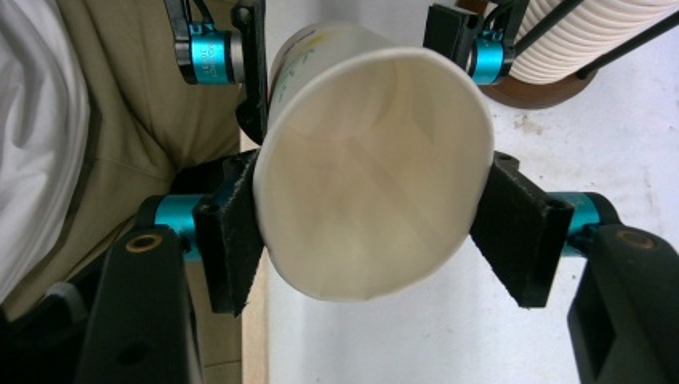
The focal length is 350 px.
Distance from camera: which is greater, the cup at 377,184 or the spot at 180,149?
the spot at 180,149
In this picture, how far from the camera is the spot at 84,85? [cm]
27.4 centimeters
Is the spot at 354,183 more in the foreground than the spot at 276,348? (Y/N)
Y
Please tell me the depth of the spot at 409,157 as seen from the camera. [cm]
11.6 centimeters
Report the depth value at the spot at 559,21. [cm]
17.6 centimeters
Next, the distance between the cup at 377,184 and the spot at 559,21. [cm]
14.0 centimeters
